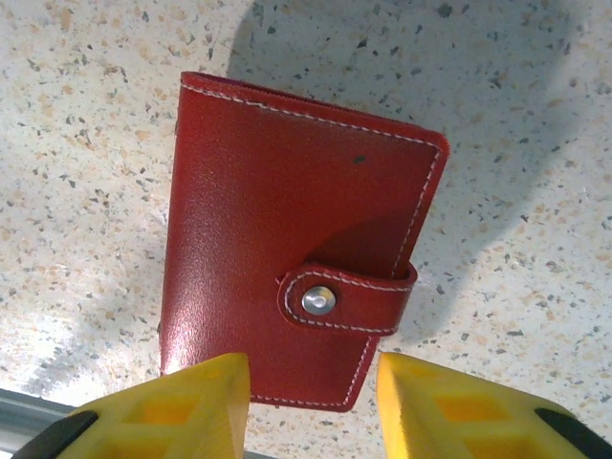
Pixel (366, 14) lies at roughly 10.2 cm from the camera.
The holder at (288, 220) appears at a camera distance of 10.4 cm.
The actual distance between pixel (366, 14) and pixel (49, 192) is close to 12.1 cm.
From the camera's viewpoint, the farther of pixel (398, 293) and pixel (71, 192) is pixel (71, 192).
Taking depth into account, the holder at (288, 220) and pixel (225, 155) are 2.4 cm apart.
